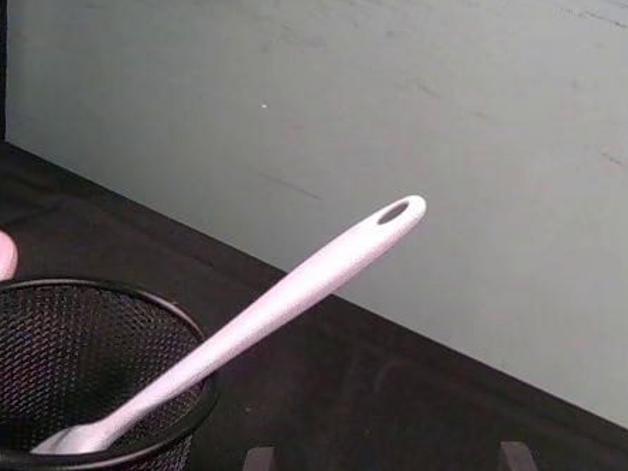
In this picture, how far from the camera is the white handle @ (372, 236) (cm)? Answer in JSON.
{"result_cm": 17.1}

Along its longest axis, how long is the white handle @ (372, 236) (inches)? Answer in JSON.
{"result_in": 5.1}

